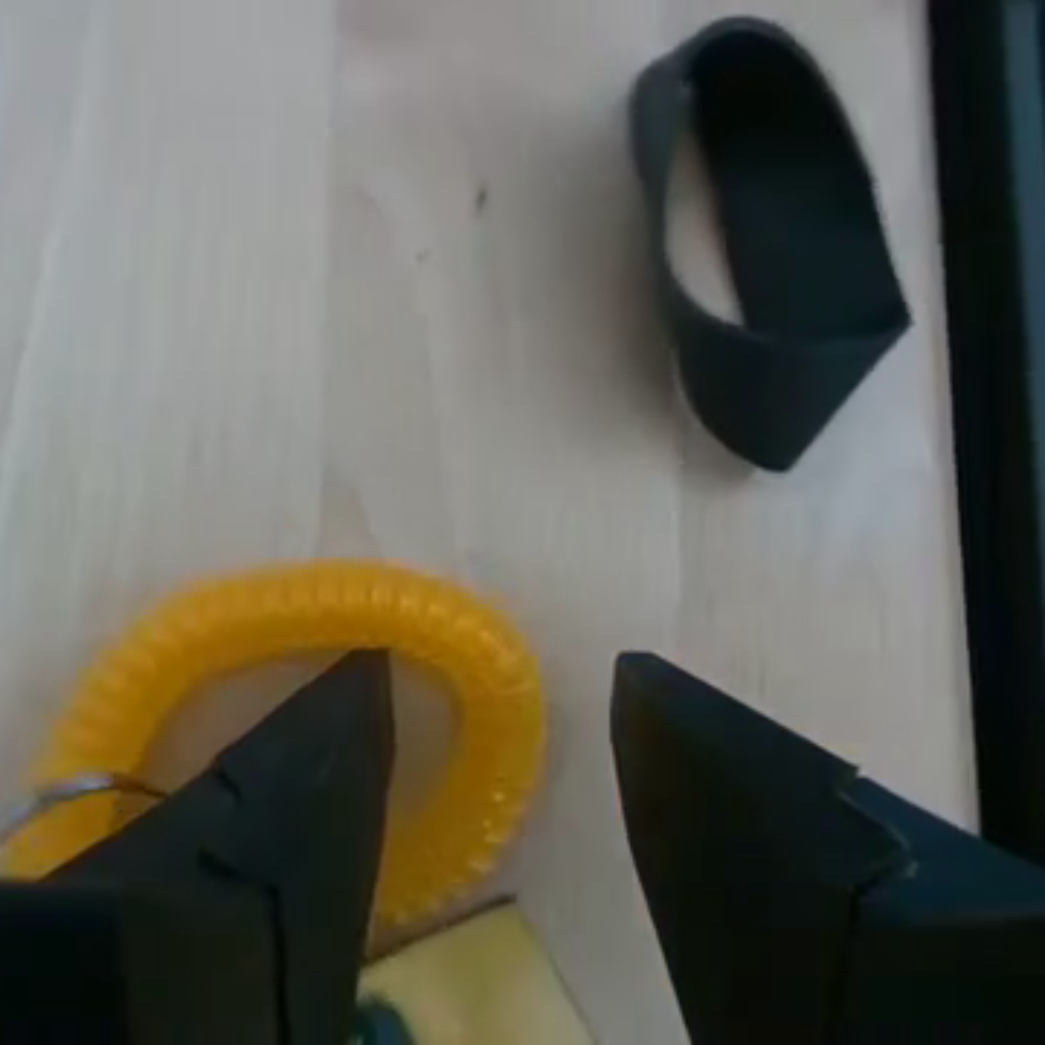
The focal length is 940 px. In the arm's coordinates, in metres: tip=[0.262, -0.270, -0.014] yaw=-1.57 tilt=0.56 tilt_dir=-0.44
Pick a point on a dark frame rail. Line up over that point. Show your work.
Dark frame rail: pixel (1008, 436)
Spot straight below the gripper: (496, 695)
Error right in the image ~ 0.067 m
Error up in the image ~ 0.033 m
Image right, in the arm's axes = (cos(yaw), sin(yaw)) = (cos(-1.57), sin(-1.57)) = (0.001, -1.000)
Image up, in the arm's axes = (-sin(yaw), cos(yaw)) = (1.000, 0.001)
Move = error right * image right + error up * image up = 0.067 * (0.001, -1.000) + 0.033 * (1.000, 0.001) = (0.033, -0.067) m
Goal = tip + move = (0.262, -0.270) + (0.033, -0.067) = (0.295, -0.337) m
Distance to move = sqrt(0.033**2 + (-0.067)**2) = 0.075 m
Lined up before the move (within 0.02 m)? 0.075 >= 0.02, so no
